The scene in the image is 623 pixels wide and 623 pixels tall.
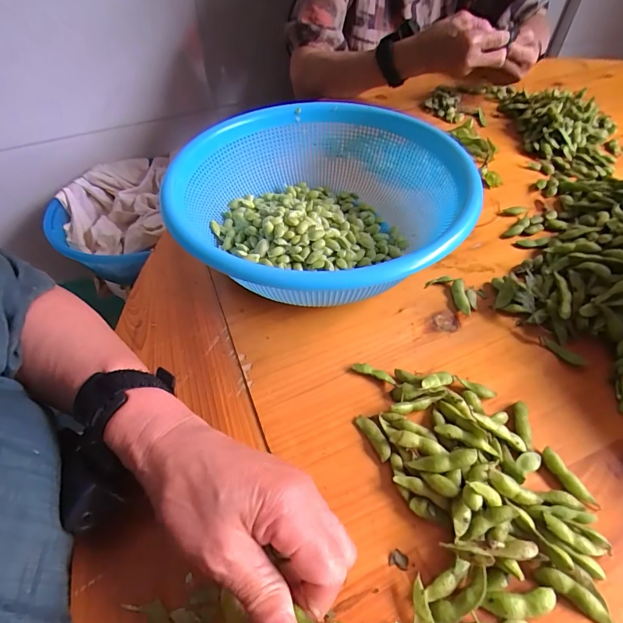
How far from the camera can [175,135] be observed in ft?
3.611

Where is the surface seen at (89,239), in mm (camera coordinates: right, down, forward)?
(-511, -167, 881)

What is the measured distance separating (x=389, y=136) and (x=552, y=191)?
0.228 meters

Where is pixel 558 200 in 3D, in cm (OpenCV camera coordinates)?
(30.6, -13.7, 47.3)

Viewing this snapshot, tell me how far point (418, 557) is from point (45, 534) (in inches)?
8.58

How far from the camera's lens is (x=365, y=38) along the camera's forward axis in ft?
2.483

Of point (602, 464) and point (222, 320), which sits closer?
point (602, 464)

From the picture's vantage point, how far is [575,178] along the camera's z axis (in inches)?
19.46

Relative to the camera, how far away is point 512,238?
430 mm

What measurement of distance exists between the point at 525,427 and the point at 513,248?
0.711 feet

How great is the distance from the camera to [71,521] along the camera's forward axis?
22.1cm

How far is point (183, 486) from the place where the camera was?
0.627 ft

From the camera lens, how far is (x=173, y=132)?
107.6 centimetres

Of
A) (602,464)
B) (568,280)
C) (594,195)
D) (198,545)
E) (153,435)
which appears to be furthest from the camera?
(594,195)

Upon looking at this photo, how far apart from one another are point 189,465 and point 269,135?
369mm

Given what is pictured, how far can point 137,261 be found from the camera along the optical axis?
0.760 m

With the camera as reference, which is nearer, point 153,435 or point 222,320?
point 153,435

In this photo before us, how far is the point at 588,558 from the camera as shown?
0.230 m

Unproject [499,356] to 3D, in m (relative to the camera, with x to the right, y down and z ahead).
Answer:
(0.164, 0.039, 0.335)

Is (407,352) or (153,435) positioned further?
(407,352)

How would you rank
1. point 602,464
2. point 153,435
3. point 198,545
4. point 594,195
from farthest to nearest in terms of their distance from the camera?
point 594,195 → point 602,464 → point 153,435 → point 198,545

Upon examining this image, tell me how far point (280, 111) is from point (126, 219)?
0.643 meters

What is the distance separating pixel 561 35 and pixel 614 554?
72.44 inches
